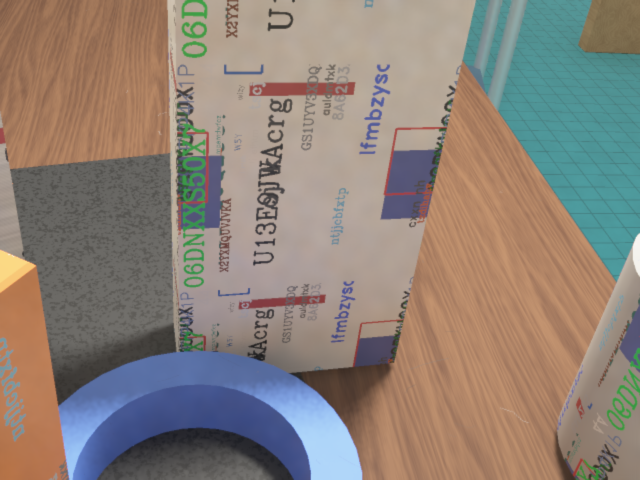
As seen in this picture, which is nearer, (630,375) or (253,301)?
(630,375)

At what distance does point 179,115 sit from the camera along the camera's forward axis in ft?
0.774

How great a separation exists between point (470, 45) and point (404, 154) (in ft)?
6.866

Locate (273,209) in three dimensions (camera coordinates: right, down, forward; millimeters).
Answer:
(-16, -11, 265)

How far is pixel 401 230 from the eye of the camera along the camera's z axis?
0.932 ft

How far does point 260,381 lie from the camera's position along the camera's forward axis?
28.2 cm

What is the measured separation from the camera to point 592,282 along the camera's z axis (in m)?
0.393

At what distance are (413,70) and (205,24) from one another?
0.222ft

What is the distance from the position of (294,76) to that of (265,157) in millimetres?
30

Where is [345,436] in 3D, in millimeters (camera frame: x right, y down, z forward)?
(9, 68, 265)

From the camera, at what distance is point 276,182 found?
0.849ft

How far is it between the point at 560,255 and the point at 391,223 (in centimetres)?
16.5

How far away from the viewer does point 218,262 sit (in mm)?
274

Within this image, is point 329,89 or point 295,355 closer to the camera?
point 329,89

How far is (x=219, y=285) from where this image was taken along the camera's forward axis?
281mm

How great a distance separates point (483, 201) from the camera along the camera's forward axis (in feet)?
1.458

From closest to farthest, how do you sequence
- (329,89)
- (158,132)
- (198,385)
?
(329,89), (198,385), (158,132)

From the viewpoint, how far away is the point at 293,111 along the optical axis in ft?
0.800

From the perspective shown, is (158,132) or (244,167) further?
(158,132)

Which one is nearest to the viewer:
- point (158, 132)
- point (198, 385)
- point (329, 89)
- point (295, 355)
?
point (329, 89)

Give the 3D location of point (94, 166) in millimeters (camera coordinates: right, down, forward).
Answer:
(-126, -41, 429)

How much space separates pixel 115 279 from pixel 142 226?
1.69 inches

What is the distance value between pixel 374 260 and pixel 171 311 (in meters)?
0.104
